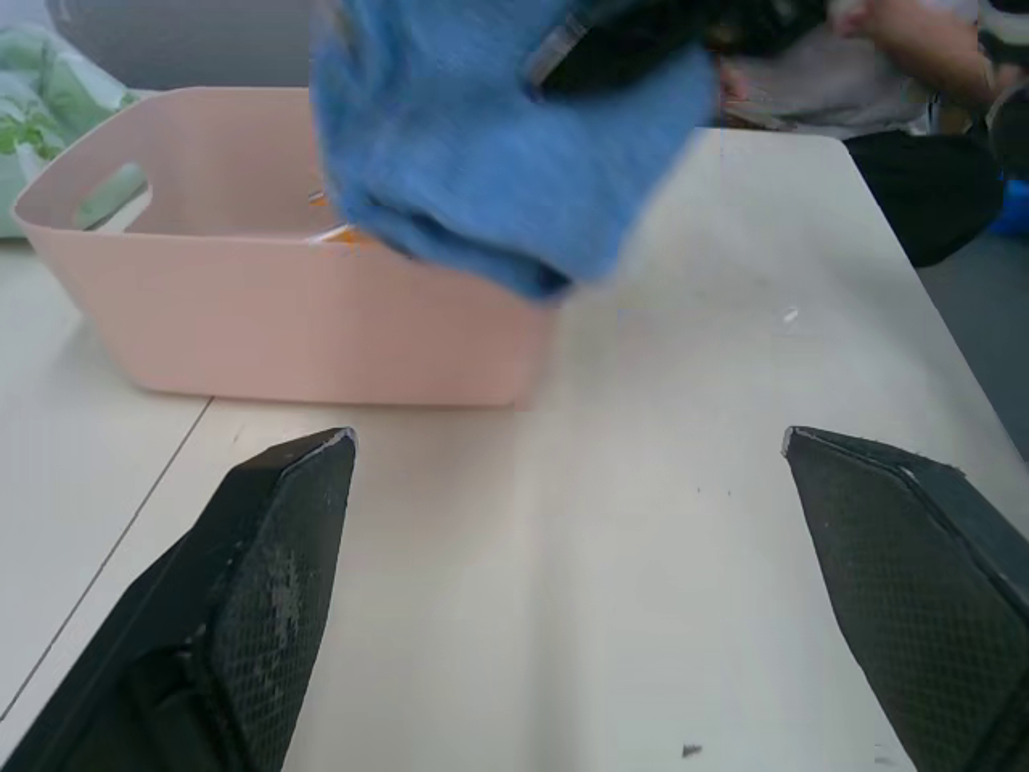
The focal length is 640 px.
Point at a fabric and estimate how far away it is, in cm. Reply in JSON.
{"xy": [491, 180], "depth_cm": 16.4}
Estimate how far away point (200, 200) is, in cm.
40.8
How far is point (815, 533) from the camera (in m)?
0.09
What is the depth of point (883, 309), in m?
0.39
